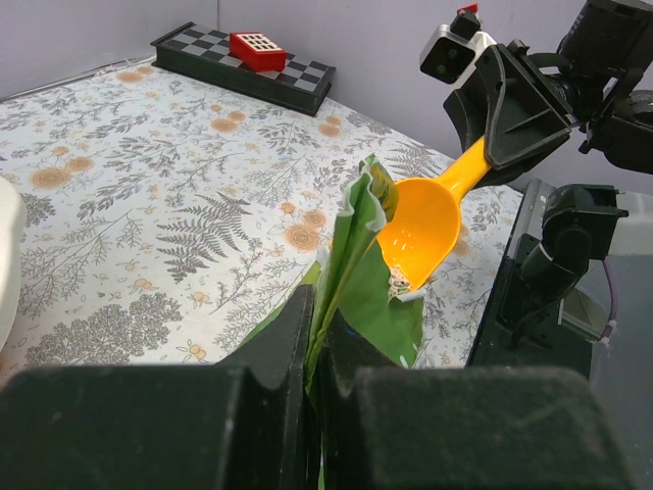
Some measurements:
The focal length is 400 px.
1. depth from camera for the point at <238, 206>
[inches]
20.4in, roughly.
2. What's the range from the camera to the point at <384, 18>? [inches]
It's about 28.3in away.
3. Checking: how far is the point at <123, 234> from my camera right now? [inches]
It's about 17.6in away.
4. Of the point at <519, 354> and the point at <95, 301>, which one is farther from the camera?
The point at <519, 354> is more distant.
